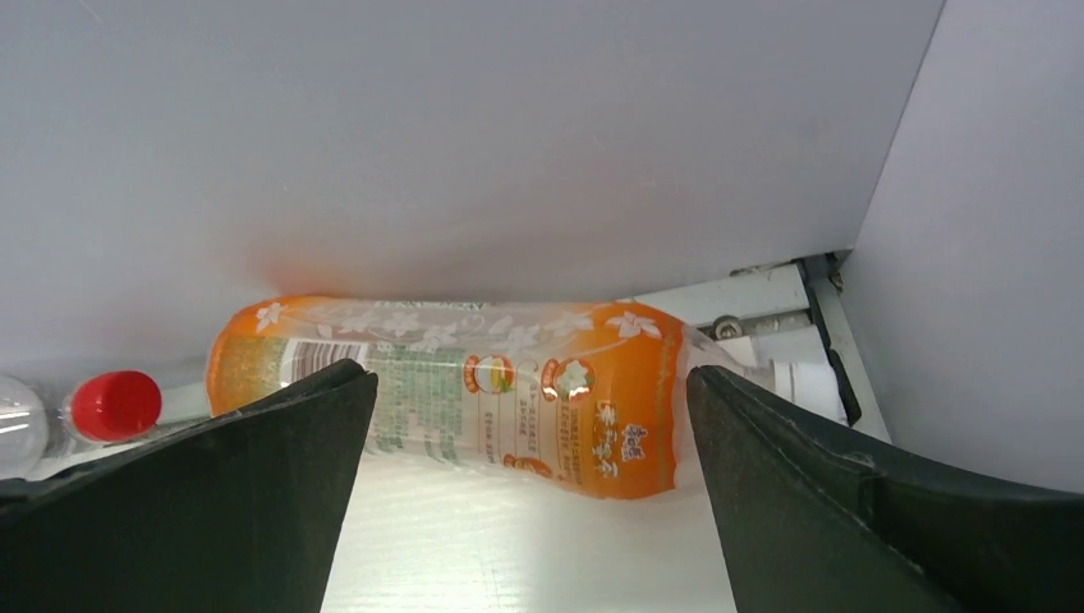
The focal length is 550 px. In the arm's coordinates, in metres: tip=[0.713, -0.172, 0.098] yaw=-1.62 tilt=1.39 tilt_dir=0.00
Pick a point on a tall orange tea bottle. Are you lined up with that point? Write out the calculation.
Tall orange tea bottle: at (536, 388)
Going straight down, the gripper lands at: (543, 390)
Offset right in the image ~ -0.002 m
Offset up in the image ~ 0.001 m
Image right, in the arm's axes = (cos(yaw), sin(yaw)) = (cos(-1.62), sin(-1.62)) = (-0.049, -0.999)
Image up, in the arm's axes = (-sin(yaw), cos(yaw)) = (0.999, -0.049)
Move = offset right * image right + offset up * image up = -0.002 * (-0.049, -0.999) + 0.001 * (0.999, -0.049) = (0.001, 0.002) m
New position = tip + move = (0.713, -0.172) + (0.001, 0.002) = (0.714, -0.170) m
Distance to move = sqrt(0.001**2 + 0.002**2) = 0.002 m
Lined up (within 0.02 m)? 0.002 < 0.02, so yes
